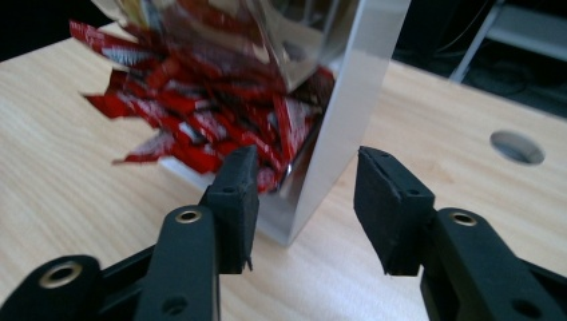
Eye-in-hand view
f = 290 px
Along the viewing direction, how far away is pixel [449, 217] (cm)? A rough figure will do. About 7 cm.
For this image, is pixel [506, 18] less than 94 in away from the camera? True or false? true
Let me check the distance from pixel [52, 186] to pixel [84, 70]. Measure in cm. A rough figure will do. Roughly 18 cm.
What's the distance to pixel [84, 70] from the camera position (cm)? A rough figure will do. Somewhere near 35 cm.
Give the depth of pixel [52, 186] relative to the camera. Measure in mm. Around 237 mm.
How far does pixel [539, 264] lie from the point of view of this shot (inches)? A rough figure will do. I'd estimate 8 in.
